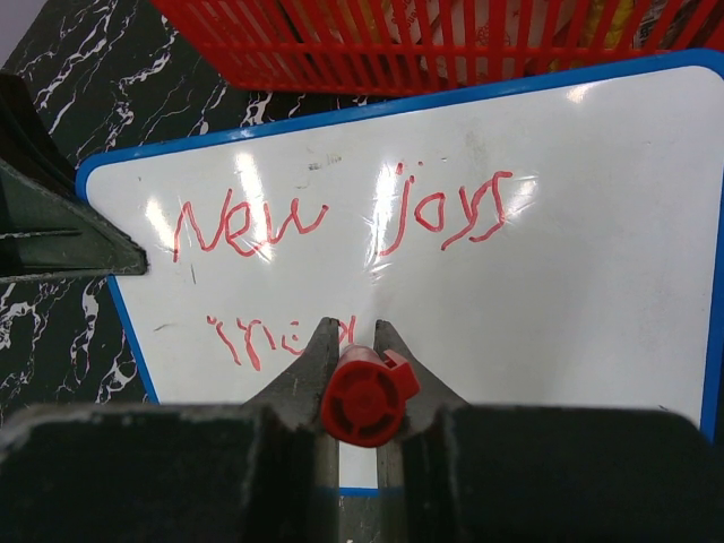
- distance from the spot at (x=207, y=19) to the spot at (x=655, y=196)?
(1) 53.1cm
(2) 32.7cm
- (2)
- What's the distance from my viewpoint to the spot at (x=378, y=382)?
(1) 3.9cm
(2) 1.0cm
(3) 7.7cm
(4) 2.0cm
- (3)
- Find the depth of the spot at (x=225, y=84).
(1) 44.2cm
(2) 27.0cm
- (1)
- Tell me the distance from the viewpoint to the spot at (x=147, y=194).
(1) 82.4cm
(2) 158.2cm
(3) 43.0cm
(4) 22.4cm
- (4)
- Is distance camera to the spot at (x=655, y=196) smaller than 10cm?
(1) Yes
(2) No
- (2)
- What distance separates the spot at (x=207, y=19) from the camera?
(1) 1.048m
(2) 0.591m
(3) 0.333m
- (3)
